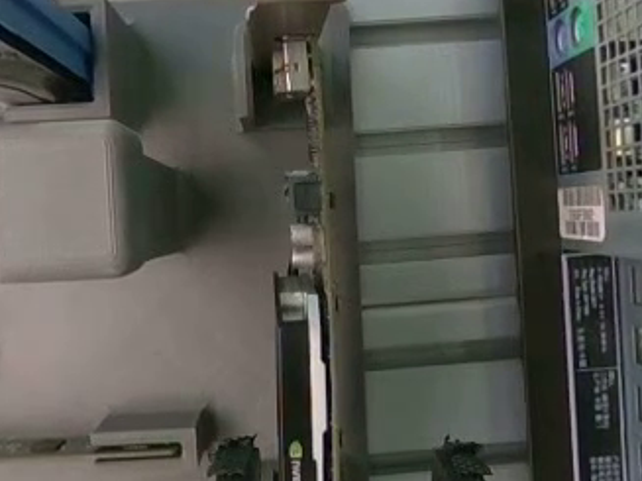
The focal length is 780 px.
The camera sees the spot at pixel (578, 216) at a depth of 26 centimetres.
Of the spot at pixel (631, 226) and the spot at pixel (531, 275), the one farther from the camera is the spot at pixel (531, 275).
The depth of the spot at pixel (16, 401) is 28 centimetres.
The spot at pixel (525, 240) is at a depth of 27 centimetres.
